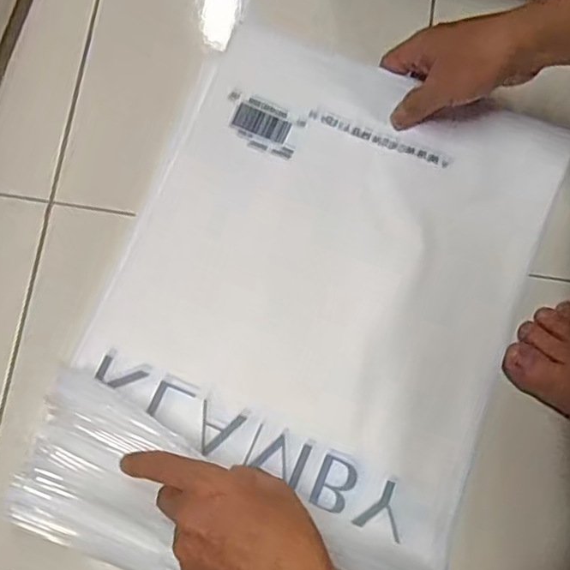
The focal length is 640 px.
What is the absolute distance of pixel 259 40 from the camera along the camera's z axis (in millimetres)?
555

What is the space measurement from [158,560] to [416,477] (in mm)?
198

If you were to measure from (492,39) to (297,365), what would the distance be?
27.4 cm

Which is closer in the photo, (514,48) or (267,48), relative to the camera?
(514,48)

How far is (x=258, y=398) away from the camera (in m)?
0.489

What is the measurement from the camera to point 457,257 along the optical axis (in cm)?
54.2

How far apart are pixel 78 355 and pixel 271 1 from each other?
0.433 meters

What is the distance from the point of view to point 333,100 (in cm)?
55.4

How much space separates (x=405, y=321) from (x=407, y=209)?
9.4 cm

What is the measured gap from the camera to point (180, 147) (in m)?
0.553

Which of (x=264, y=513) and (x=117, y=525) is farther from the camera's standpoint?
(x=117, y=525)

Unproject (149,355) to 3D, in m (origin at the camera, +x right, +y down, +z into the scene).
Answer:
(-0.107, 0.056, 0.494)

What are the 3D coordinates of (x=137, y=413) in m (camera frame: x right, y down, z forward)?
(-0.103, 0.090, 0.433)

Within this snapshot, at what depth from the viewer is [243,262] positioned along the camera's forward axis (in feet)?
1.745

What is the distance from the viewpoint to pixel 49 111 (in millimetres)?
688

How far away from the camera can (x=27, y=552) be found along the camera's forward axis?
0.464 m

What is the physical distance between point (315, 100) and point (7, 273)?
11.69 inches

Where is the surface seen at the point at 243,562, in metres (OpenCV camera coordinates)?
(-0.023, 0.154, 0.342)

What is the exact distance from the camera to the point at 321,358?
51.2 cm

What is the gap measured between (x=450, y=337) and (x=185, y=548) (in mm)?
275

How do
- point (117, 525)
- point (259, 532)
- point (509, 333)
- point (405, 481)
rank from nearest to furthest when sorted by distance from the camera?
point (259, 532) → point (117, 525) → point (405, 481) → point (509, 333)

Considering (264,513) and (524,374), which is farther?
(524,374)

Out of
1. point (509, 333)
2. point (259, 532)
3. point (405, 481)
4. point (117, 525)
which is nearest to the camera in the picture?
point (259, 532)
